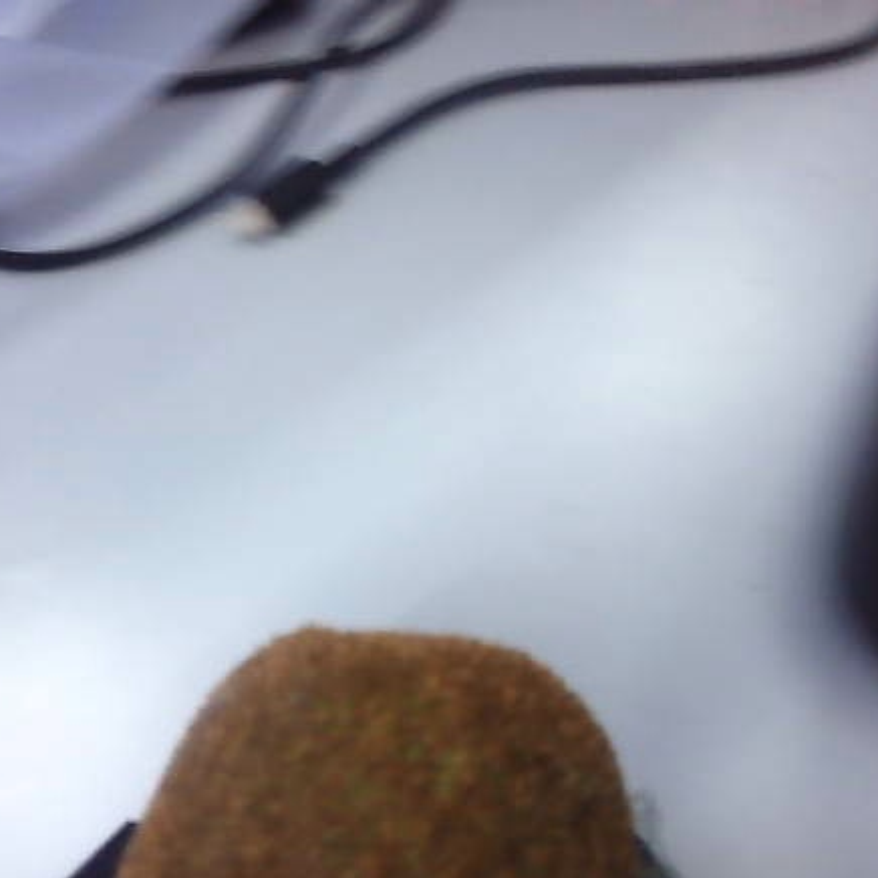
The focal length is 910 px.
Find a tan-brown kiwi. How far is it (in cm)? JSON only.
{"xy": [391, 800], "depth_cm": 7.3}
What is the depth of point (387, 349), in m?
0.19
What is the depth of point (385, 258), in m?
0.20
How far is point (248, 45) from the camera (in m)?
0.26
